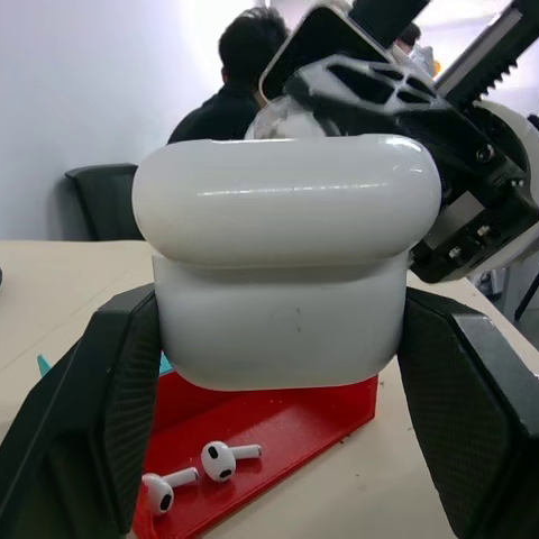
How wide should I open the fingers to get around the case at pixel column 282, row 258 (centimeters)? Answer in JSON.
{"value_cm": 5.0}
Checking: how far is the case at pixel column 282, row 258 from my camera right now (centimeters)? Answer in JSON.
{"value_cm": 7.8}
